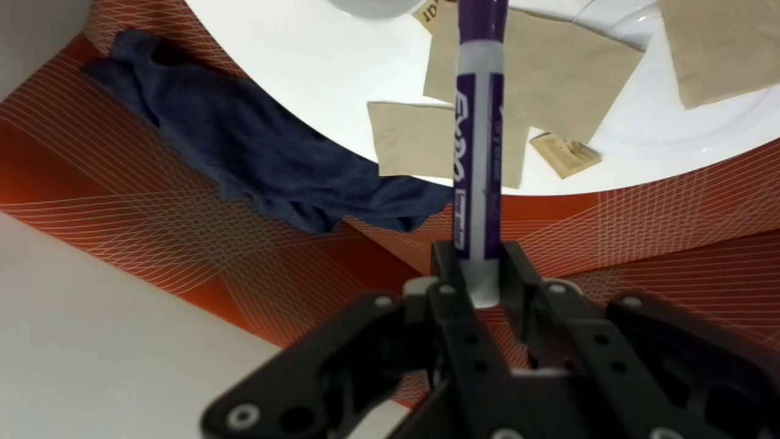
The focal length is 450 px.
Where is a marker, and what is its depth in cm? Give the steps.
Location: (489, 90)
Edges: (455, 152), (501, 154)
Span in pixels = sqrt((501 - 455)**2 + (154 - 152)**2) = 46 px
Real span ~ 1.7 cm
Depth = focal length * real span / span in pixels = 450 * 1.7 / 46 = 16.6 cm
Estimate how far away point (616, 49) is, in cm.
35.7
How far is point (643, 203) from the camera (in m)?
0.865
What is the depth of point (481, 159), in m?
0.161
